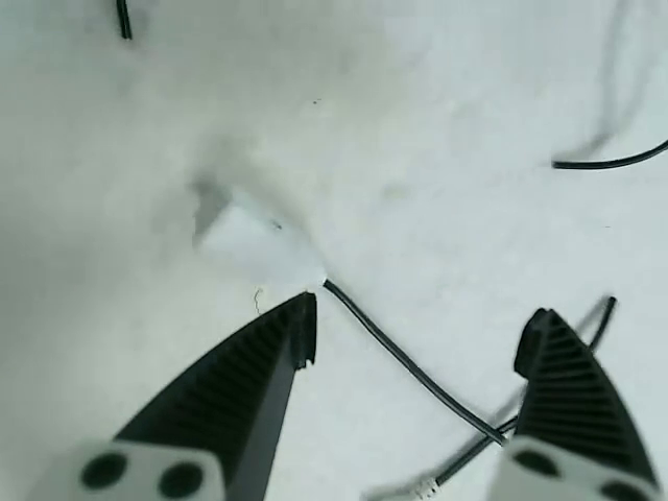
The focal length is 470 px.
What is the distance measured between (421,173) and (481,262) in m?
0.05

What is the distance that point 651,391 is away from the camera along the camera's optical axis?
25.3 centimetres

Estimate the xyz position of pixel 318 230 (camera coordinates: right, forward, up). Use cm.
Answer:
(-1.1, 20.5, 0.9)

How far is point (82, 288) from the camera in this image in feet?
0.64

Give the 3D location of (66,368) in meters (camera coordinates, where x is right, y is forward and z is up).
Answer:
(-0.118, 0.200, -0.050)

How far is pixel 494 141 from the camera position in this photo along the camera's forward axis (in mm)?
209

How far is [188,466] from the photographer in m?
0.07

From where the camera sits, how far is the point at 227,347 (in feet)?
0.34

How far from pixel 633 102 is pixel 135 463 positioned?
240 millimetres

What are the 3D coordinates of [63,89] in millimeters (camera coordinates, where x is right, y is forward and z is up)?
(-106, 178, 61)

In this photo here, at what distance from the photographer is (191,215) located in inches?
7.67

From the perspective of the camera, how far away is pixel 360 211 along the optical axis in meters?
0.21

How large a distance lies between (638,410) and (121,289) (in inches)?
10.50

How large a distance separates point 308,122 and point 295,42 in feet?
0.10

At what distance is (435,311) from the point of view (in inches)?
8.72

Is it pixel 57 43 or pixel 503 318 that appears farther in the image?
pixel 503 318

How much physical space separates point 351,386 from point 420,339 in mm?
39

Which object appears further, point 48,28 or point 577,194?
point 577,194

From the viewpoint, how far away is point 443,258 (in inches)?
8.53

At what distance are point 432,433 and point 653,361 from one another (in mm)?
124
